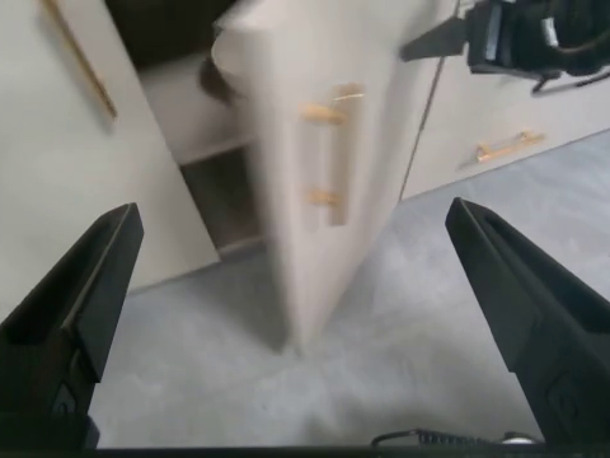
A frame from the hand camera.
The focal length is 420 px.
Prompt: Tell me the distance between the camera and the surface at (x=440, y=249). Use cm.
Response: 95.7 cm.

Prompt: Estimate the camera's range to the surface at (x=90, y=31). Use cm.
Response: 36.5 cm.

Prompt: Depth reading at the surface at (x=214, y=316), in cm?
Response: 89.4 cm.

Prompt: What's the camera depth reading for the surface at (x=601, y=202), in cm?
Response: 100.8 cm.

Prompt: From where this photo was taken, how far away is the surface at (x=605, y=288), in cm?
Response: 91.2 cm.

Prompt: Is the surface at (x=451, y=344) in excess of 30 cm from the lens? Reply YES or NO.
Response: YES.

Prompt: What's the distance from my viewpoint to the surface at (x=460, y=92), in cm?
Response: 67.2 cm.

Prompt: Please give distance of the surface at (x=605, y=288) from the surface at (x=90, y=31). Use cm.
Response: 103.4 cm.

